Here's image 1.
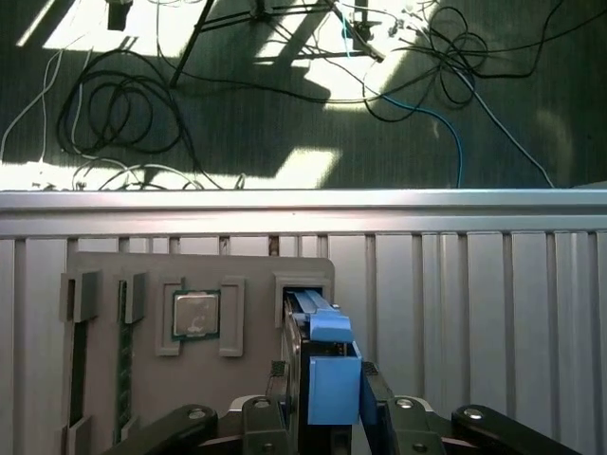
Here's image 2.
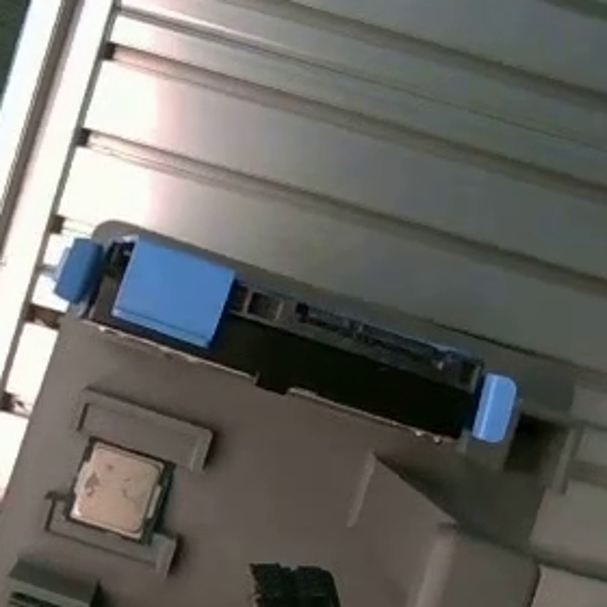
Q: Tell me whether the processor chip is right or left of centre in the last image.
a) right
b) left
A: b
